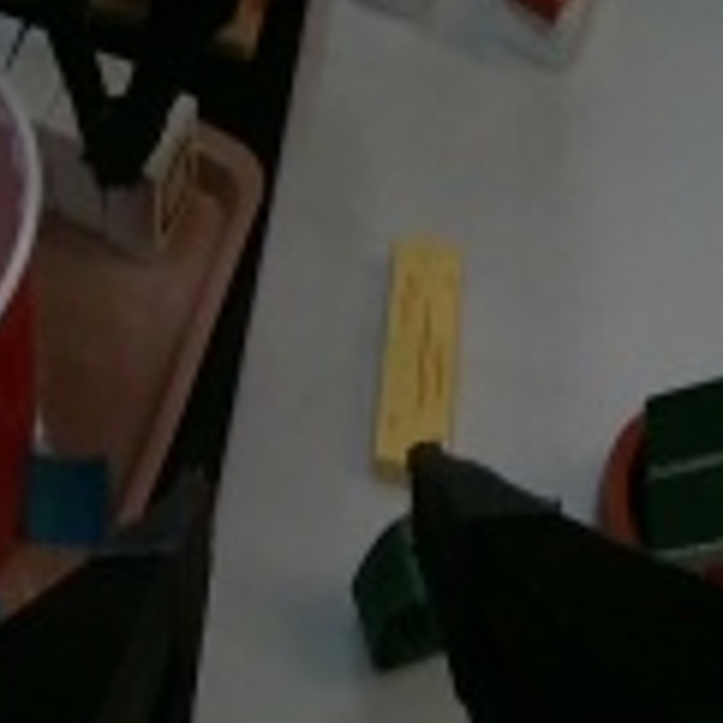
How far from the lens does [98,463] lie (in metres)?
0.23

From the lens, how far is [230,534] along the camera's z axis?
231 mm

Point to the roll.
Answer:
(86, 200)

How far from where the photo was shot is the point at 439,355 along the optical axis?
0.25 meters

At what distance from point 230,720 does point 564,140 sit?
0.17 meters

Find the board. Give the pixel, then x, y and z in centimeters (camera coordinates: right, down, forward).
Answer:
[696, 182], at (10.5, -4.2, 30.2)

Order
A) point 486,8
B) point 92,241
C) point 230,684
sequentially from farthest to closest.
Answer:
point 486,8, point 92,241, point 230,684

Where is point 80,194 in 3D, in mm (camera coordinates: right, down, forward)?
(-77, -34, 252)

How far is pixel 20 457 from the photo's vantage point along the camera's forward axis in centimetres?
20.4

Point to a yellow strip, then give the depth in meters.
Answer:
(427, 337), 0.254 meters

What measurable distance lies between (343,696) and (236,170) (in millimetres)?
116

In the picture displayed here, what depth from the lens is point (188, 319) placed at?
253mm

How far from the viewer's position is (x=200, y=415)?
9.61 inches

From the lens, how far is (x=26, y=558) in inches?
8.63

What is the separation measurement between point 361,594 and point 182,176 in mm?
103

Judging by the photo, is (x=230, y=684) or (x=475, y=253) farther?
(x=475, y=253)

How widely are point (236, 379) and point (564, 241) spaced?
4.11 inches

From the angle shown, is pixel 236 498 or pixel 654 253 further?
pixel 654 253

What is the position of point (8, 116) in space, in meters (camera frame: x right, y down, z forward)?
(-0.068, -0.036, 0.176)

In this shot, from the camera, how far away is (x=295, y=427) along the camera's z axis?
0.24m
